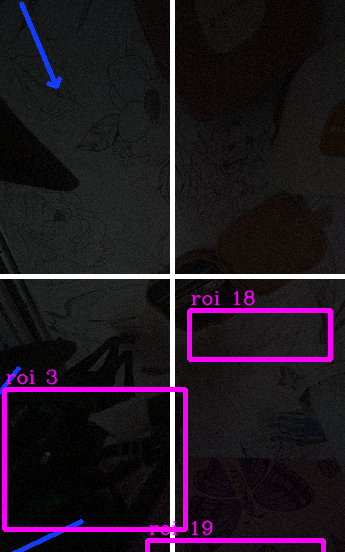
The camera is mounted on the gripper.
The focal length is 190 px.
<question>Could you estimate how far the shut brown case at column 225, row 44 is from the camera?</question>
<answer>14.3 centimetres</answer>
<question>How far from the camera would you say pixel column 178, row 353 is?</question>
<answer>33.8 centimetres</answer>
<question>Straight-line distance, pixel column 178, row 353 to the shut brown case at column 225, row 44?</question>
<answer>37.3 centimetres</answer>
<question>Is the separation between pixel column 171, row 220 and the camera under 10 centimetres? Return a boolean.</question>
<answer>false</answer>
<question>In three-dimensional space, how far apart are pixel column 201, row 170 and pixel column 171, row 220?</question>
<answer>6.1 centimetres</answer>
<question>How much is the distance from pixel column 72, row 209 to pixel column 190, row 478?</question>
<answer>72.3 centimetres</answer>
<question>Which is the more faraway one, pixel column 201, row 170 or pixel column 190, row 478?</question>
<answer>pixel column 190, row 478</answer>
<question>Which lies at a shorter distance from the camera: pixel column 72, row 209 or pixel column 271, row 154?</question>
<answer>pixel column 271, row 154</answer>
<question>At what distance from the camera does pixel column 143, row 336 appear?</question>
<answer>32.2 centimetres</answer>
